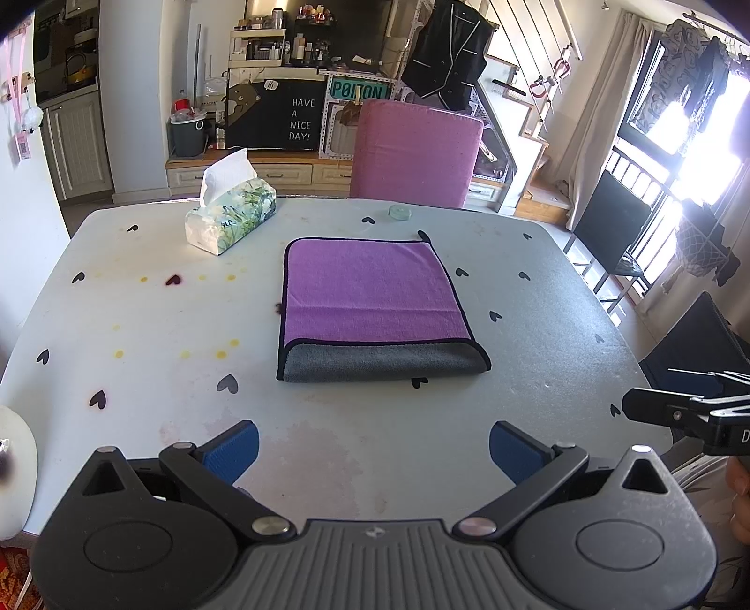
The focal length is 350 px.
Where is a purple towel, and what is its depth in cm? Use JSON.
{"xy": [368, 310], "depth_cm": 52.5}
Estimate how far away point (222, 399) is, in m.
0.395
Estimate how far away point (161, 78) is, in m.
1.292
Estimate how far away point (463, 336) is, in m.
0.529
